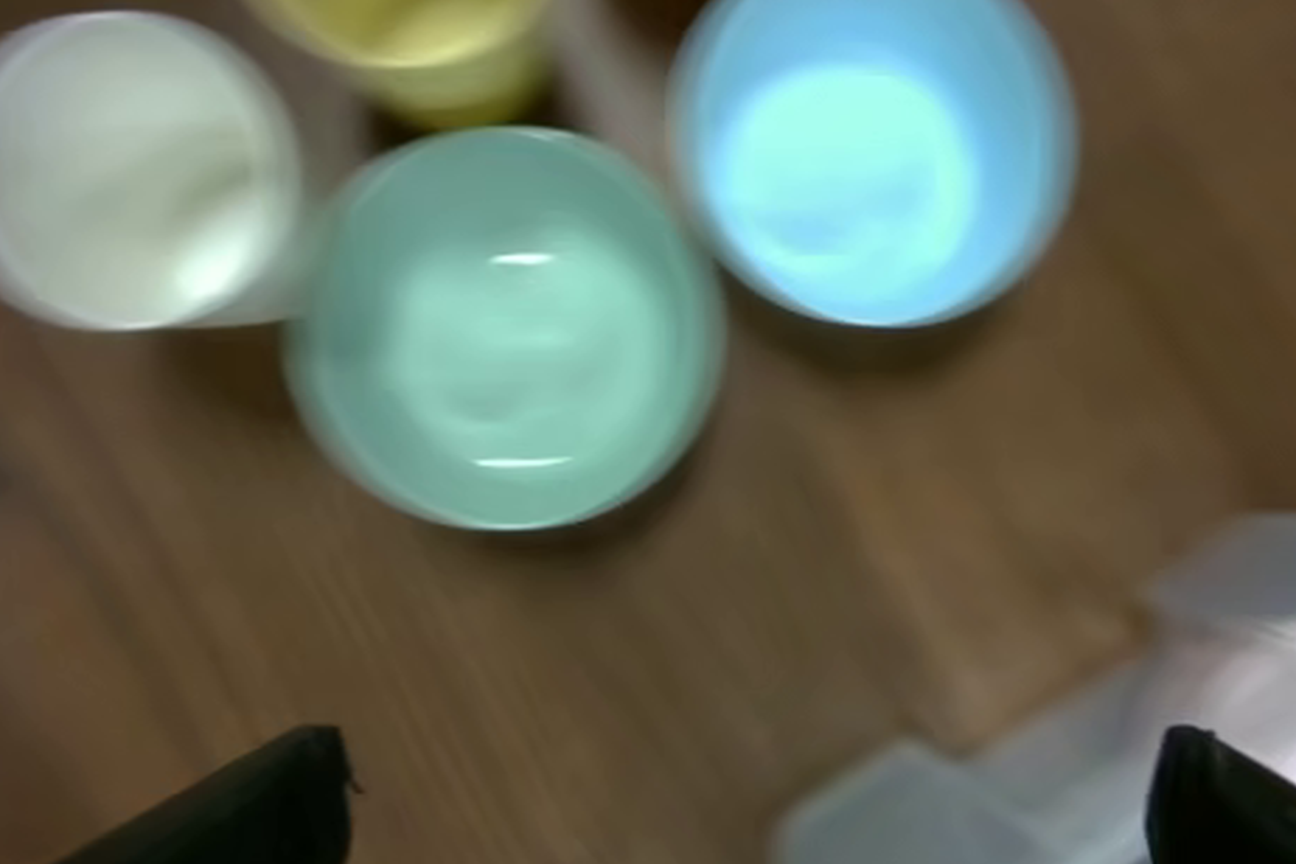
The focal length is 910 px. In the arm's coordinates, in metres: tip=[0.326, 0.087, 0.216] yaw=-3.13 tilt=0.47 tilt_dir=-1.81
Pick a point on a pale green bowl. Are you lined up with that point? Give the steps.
Pale green bowl: at (509, 332)
Going straight down, the gripper lands at: (674, 540)
Error right in the image ≈ -0.058 m
Error up in the image ≈ 0.072 m
Image right, in the arm's axes = (cos(yaw), sin(yaw)) = (cos(-3.13), sin(-3.13)) = (-1.000, -0.012)
Image up, in the arm's axes = (-sin(yaw), cos(yaw)) = (0.012, -1.000)
Move = error right × image right + error up × image up = -0.058 × (-1.000, -0.012) + 0.072 × (0.012, -1.000) = (0.059, -0.071) m
Target = tip + move = (0.326, 0.087) + (0.059, -0.071) = (0.385, 0.016) m
Distance to move = √(0.059² + (-0.071)²) = 0.092 m
Lined up (within 0.02 m)? 0.092 ≥ 0.02, so no
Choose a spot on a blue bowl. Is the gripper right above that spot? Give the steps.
Blue bowl: at (876, 122)
Going straight down, the gripper lands at: (674, 540)
Error right in the image ≈ 0.070 m
Error up in the image ≈ 0.151 m
Image right, in the arm's axes = (cos(yaw), sin(yaw)) = (cos(-3.13), sin(-3.13)) = (-1.000, -0.012)
Image up, in the arm's axes = (-sin(yaw), cos(yaw)) = (0.012, -1.000)
Move = error right × image right + error up × image up = 0.070 × (-1.000, -0.012) + 0.151 × (0.012, -1.000) = (-0.068, -0.152) m
Target = tip + move = (0.326, 0.087) + (-0.068, -0.152) = (0.258, -0.065) m
Distance to move = √((-0.068)² + (-0.152)²) = 0.167 m
Lined up (within 0.02 m)? 0.167 ≥ 0.02, so no
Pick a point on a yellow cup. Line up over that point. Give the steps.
Yellow cup: at (422, 12)
Going straight down, the gripper lands at: (674, 540)
Error right in the image ≈ -0.090 m
Error up in the image ≈ 0.181 m
Image right, in the arm's axes = (cos(yaw), sin(yaw)) = (cos(-3.13), sin(-3.13)) = (-1.000, -0.012)
Image up, in the arm's axes = (-sin(yaw), cos(yaw)) = (0.012, -1.000)
Move = error right × image right + error up × image up = -0.090 × (-1.000, -0.012) + 0.181 × (0.012, -1.000) = (0.092, -0.180) m
Target = tip + move = (0.326, 0.087) + (0.092, -0.180) = (0.418, -0.093) m
Distance to move = √(0.092² + (-0.180)²) = 0.202 m
Lined up before moving (within 0.02 m)? 0.202 ≥ 0.02, so no
